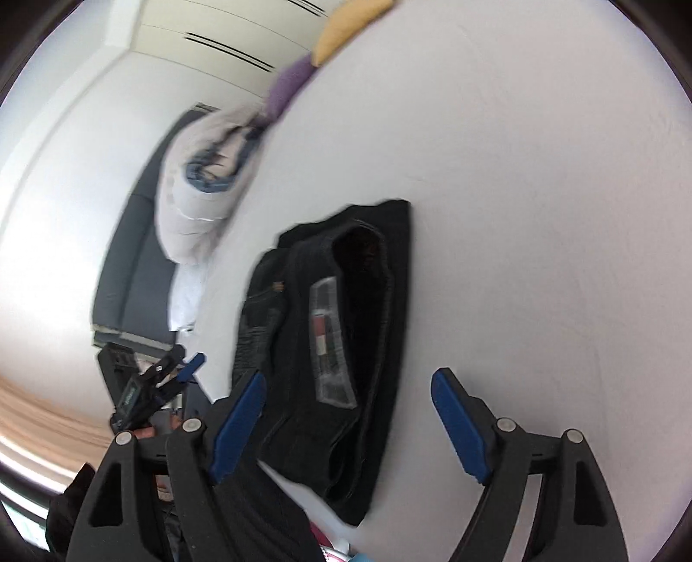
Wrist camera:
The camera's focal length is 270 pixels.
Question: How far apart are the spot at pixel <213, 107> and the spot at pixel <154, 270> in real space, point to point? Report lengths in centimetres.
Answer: 161.0 centimetres

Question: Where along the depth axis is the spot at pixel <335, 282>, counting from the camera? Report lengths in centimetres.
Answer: 15.5 centimetres

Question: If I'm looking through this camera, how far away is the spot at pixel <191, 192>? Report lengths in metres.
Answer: 0.701 metres

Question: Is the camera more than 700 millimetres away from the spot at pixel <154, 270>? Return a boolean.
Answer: true

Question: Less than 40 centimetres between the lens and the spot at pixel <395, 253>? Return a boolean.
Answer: true

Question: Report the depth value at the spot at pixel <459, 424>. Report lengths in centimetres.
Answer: 7.8 centimetres

